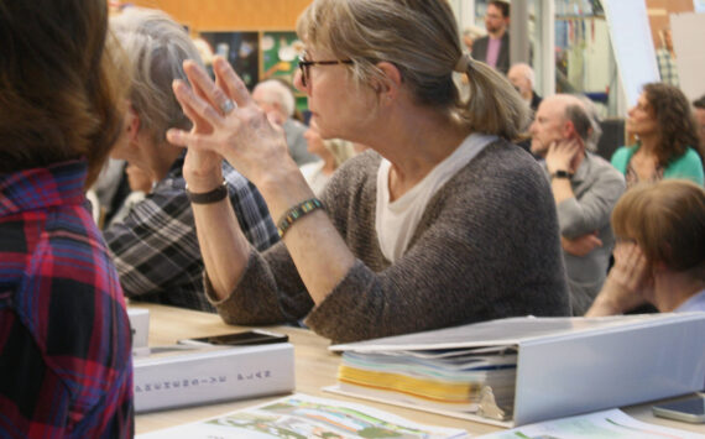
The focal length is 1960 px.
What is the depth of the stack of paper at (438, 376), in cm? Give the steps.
Edges: (338, 379), (515, 379)
Real size ~ 18.3 cm
Size in the image = 515 - 338 = 177 px
Distance = focal length * real size / size in the image = 1960 * 18.3 / 177 = 202.6 cm
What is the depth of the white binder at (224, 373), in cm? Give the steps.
Edges: (134, 382), (295, 362)
Real size ~ 17.0 cm
Size in the image = sqrt((295 - 134)**2 + (382 - 362)**2) = 162 px
Distance = focal length * real size / size in the image = 1960 * 17.0 / 162 = 205.7 cm
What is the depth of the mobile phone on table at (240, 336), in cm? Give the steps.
Edges: (181, 343), (286, 334)
Real size ~ 11.6 cm
Size in the image = sqrt((286 - 181)**2 + (343 - 334)**2) = 105 px
Distance = focal length * real size / size in the image = 1960 * 11.6 / 105 = 216.5 cm
